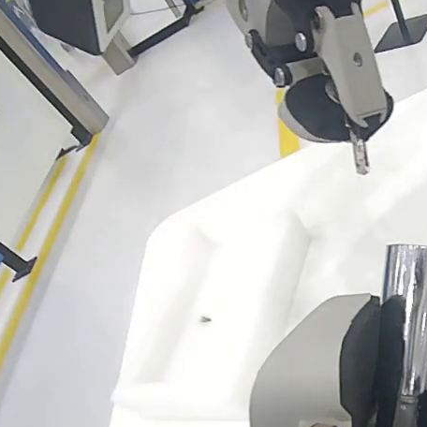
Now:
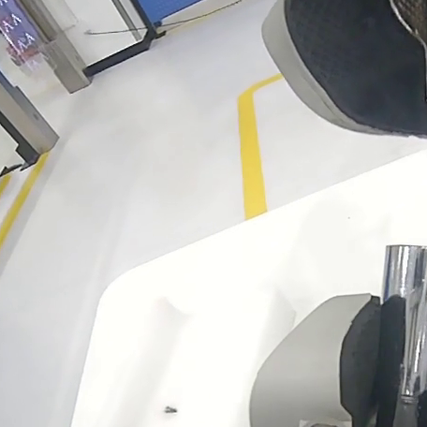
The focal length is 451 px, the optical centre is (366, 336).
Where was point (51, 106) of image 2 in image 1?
[100, 88]
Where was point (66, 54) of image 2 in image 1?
[111, 37]
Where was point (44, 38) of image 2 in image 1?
hidden
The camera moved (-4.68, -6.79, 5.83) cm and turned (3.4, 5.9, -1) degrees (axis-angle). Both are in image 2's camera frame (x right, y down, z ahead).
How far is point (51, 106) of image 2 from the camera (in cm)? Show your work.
Match in image 1: (100, 88)
Lens distortion: too large to triangulate
Depth by eye ≈ 398.5 cm
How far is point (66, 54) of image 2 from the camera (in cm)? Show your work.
Match in image 1: (111, 37)
Lens distortion: too large to triangulate
Depth by eye ≈ 388.2 cm
